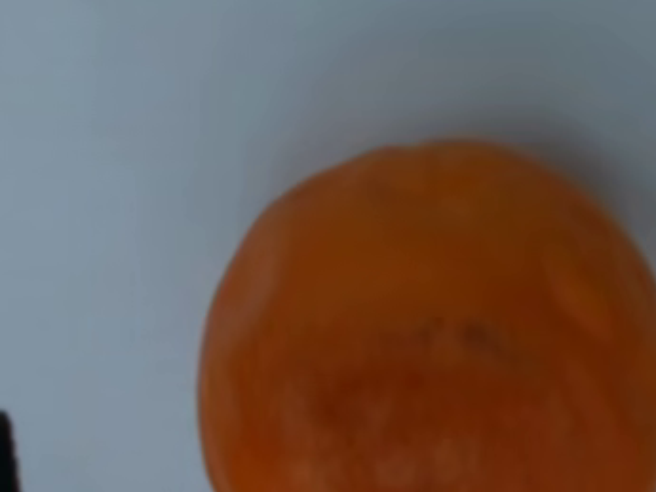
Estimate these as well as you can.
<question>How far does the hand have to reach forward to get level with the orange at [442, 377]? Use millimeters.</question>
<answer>35 mm</answer>
